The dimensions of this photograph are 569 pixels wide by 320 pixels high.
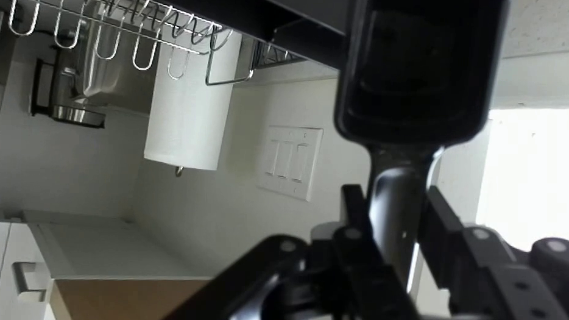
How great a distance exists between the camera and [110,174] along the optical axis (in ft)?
4.791

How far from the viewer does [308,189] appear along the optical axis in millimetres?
755

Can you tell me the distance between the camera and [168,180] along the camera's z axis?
131.1 cm

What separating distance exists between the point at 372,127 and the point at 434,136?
19mm

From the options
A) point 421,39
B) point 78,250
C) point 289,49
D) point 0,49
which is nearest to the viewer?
point 421,39

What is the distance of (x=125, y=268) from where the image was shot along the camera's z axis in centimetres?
90.0

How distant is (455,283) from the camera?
0.385 ft

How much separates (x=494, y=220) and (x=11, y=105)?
132.1 cm

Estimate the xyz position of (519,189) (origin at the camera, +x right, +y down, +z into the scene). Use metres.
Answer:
(0.264, 0.034, 0.489)

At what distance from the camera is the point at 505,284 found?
3.67 inches

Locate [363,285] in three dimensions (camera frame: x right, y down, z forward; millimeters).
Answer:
(17, 27, 95)

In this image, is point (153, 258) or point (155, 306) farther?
point (153, 258)

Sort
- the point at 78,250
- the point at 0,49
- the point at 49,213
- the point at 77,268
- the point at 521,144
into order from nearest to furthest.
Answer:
the point at 521,144 < the point at 77,268 < the point at 78,250 < the point at 0,49 < the point at 49,213

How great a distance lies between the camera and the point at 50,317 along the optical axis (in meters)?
0.718

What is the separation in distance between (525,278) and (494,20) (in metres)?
0.068

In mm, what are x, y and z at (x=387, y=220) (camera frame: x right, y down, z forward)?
(34, 20, 147)

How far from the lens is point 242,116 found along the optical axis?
98.8 centimetres

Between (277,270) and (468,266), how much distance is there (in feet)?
0.151

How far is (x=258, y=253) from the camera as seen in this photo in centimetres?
11.5

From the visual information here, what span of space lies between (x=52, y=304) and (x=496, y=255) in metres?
0.740

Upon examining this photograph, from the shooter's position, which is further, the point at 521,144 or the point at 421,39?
the point at 521,144

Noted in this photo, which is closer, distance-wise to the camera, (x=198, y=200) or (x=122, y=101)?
(x=122, y=101)

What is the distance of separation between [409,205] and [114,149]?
4.706ft
